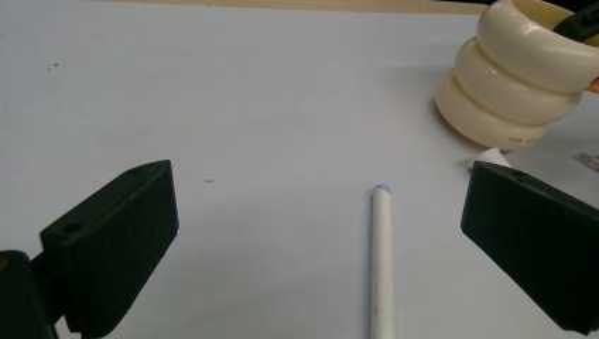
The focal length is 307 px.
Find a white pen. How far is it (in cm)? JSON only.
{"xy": [382, 260], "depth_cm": 18.2}
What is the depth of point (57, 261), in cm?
5.5
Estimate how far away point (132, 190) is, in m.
0.07
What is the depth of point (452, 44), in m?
0.42
